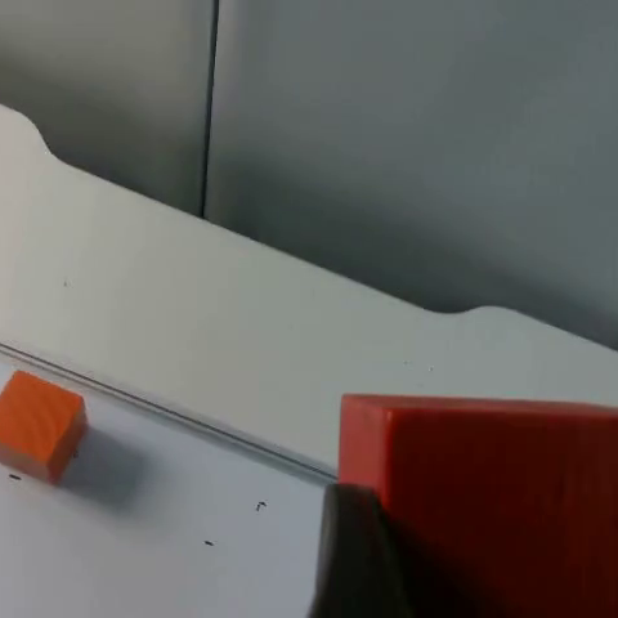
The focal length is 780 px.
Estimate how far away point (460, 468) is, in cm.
10.7
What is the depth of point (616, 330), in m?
0.65
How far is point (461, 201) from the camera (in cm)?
59.1
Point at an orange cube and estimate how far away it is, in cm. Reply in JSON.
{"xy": [34, 428], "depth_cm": 49.4}
